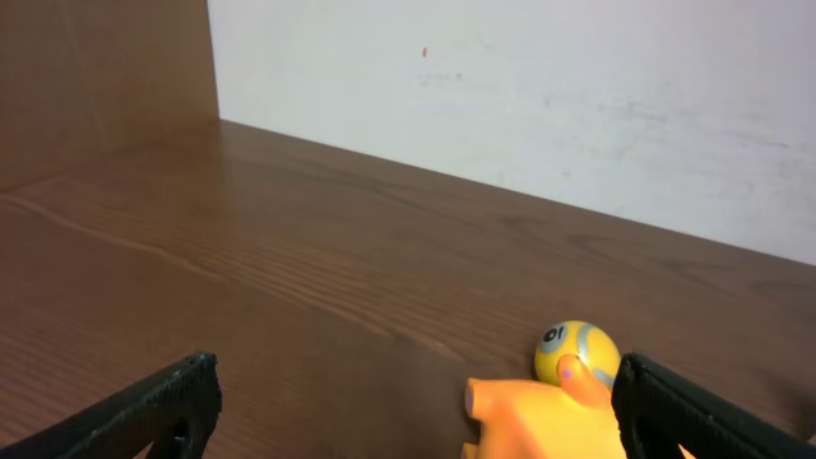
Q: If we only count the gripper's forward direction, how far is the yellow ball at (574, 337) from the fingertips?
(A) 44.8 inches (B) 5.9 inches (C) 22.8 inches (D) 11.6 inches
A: (B) 5.9 inches
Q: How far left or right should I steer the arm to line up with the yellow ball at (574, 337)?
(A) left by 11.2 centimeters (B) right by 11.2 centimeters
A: (B) right by 11.2 centimeters
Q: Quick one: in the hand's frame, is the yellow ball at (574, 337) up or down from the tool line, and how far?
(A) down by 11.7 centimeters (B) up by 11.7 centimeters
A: (A) down by 11.7 centimeters
